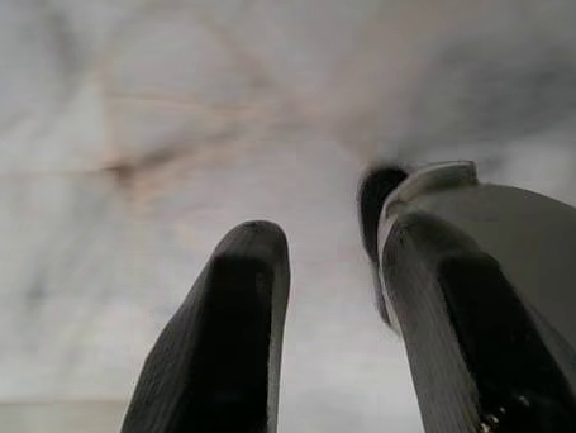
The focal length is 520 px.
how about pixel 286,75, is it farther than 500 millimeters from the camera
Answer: Yep
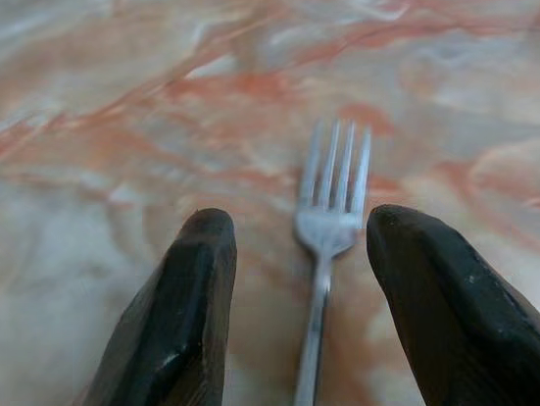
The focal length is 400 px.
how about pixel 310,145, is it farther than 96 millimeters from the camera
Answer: Yep
